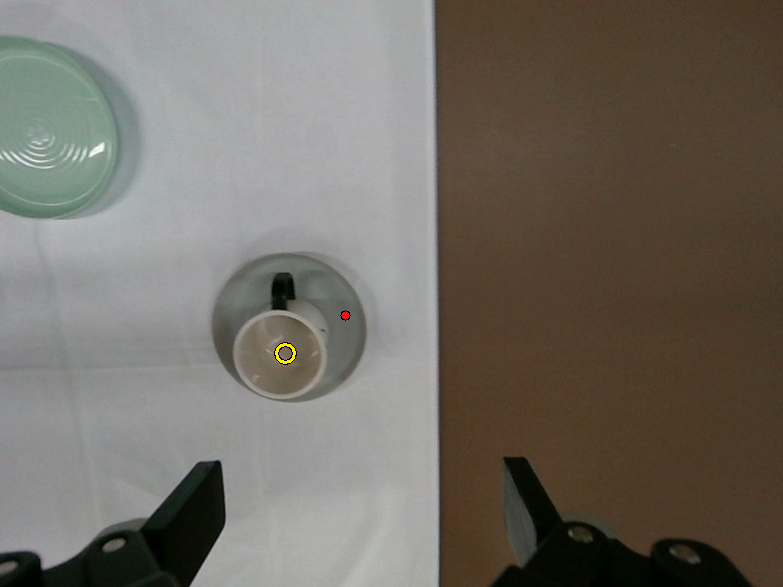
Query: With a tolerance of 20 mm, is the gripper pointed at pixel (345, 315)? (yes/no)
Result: No.
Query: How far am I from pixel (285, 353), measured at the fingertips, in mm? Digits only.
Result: 434
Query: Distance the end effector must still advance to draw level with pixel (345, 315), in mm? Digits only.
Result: 410
